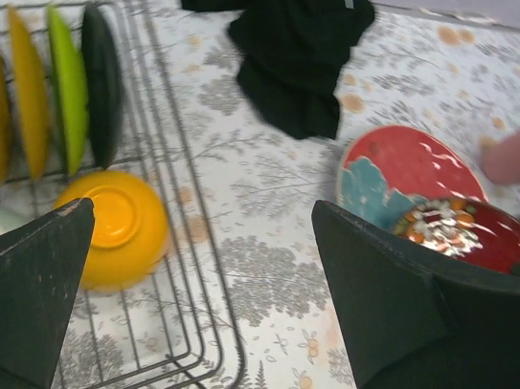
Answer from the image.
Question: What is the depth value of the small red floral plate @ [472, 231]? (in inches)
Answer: 16 inches.

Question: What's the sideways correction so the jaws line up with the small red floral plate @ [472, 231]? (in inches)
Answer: 11 inches right.

